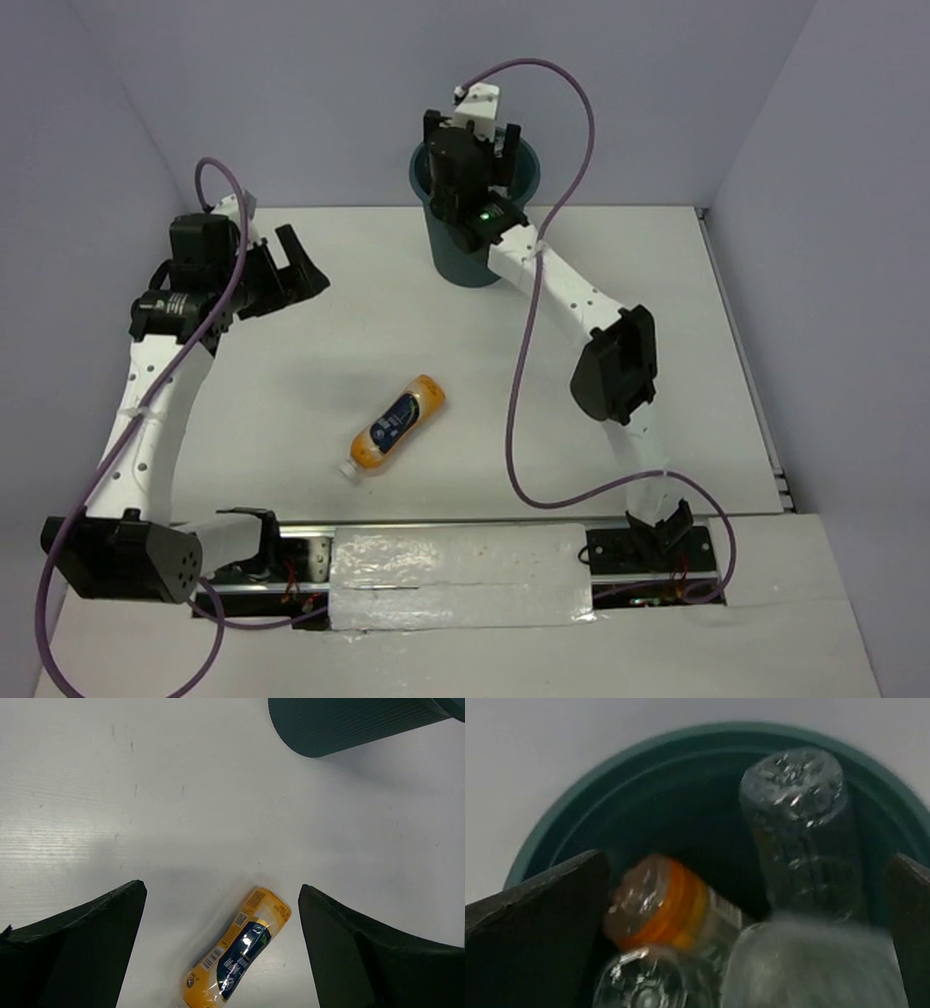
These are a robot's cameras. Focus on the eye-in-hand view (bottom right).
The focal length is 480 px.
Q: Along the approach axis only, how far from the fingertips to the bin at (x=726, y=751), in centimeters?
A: Roughly 13.8 cm.
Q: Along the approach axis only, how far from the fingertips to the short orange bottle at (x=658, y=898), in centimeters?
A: Roughly 5.9 cm.
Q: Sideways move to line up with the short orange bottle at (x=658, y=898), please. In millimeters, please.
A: 55 mm to the left.
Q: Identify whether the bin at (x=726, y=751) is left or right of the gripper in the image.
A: Left.
